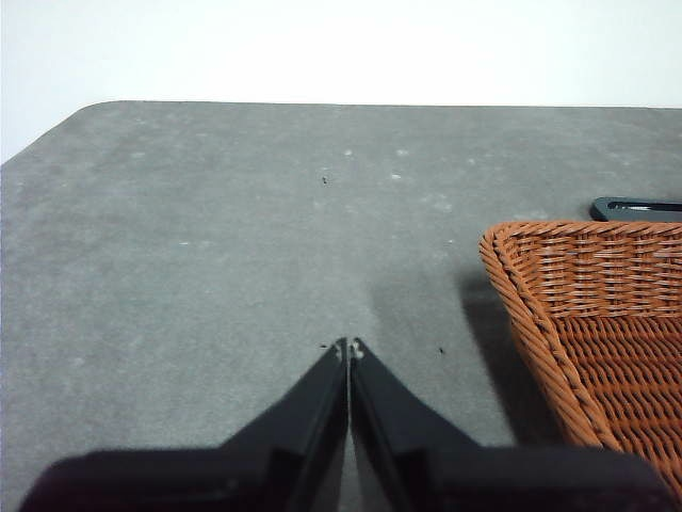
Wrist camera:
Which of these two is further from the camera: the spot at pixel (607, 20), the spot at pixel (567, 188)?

In terms of distance to the camera, between the spot at pixel (607, 20) and the spot at pixel (567, 188) the larger belongs to the spot at pixel (607, 20).

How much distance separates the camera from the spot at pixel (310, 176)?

The camera is separated from the spot at pixel (310, 176) by 51 cm.

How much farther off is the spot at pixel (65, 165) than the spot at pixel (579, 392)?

Taking the spot at pixel (579, 392) as the reference, the spot at pixel (65, 165) is farther away by 31 cm.

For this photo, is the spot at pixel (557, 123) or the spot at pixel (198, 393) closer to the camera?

In this photo, of the spot at pixel (557, 123) and the spot at pixel (198, 393), the one closer to the camera is the spot at pixel (198, 393).

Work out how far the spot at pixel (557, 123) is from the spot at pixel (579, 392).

The straight-line distance between the spot at pixel (557, 123) and the spot at pixel (579, 392) is 58 cm.

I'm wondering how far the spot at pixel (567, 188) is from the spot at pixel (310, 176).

Taking depth into account, the spot at pixel (310, 176) and the spot at pixel (567, 188) are 27 cm apart.

